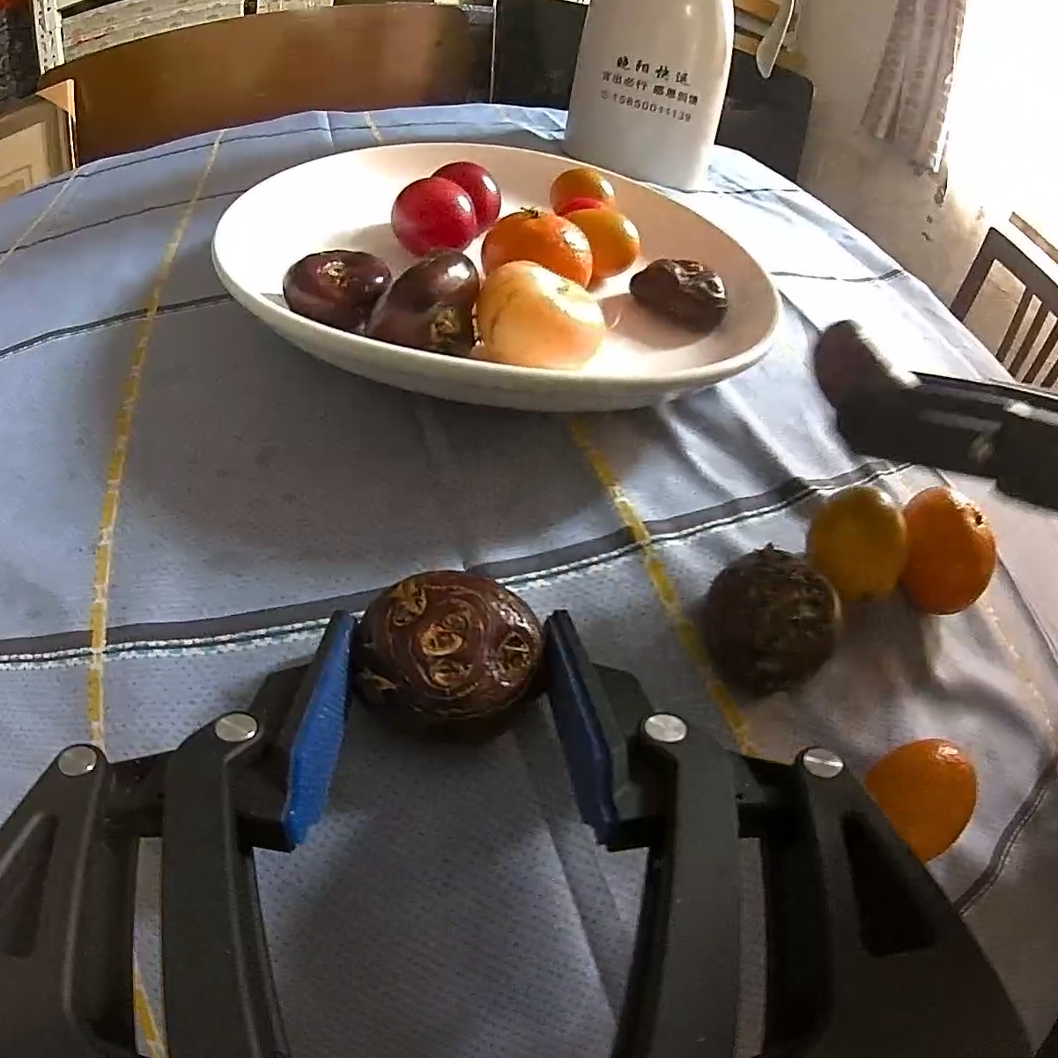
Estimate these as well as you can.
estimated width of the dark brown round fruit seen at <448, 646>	4 centimetres
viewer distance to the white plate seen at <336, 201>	26 centimetres
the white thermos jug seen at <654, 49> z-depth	30 centimetres
